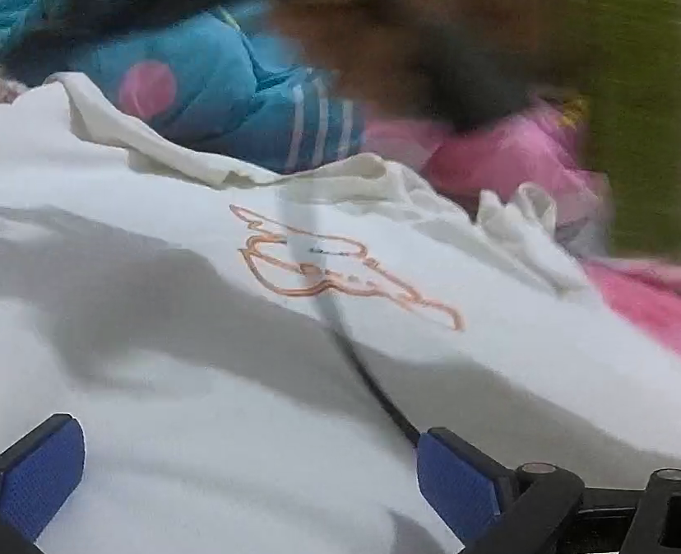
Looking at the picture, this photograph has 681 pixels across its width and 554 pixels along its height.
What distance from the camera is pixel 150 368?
6.95 inches

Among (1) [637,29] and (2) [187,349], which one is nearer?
(1) [637,29]

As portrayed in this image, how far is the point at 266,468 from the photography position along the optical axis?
151 millimetres

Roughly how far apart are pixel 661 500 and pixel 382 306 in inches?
9.08

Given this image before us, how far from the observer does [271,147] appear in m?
0.61

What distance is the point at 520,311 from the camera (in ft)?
1.34

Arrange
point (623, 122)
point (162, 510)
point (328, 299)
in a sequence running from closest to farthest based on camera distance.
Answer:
1. point (162, 510)
2. point (623, 122)
3. point (328, 299)

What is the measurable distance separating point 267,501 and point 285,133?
0.51 metres

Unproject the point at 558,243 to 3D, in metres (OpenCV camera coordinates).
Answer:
(0.315, -0.049, 0.844)

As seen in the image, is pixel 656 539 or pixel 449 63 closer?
pixel 656 539

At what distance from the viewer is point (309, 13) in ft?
0.65

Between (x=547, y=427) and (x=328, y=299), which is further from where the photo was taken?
(x=328, y=299)

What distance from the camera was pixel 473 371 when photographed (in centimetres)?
27.0

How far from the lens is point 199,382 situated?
0.18 meters

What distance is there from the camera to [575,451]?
22.6cm

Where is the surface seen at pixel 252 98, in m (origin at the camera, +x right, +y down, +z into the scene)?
(-0.084, -0.177, 0.585)

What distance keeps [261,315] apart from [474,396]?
9.3cm

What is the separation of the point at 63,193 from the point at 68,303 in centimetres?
13.5

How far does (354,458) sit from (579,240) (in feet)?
2.59

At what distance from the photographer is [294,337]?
236 mm

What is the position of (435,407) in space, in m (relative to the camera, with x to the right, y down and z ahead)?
(0.036, 0.048, 0.221)

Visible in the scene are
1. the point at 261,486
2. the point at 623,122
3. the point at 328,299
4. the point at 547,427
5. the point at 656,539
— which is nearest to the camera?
the point at 656,539

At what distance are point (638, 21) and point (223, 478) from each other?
0.571 feet
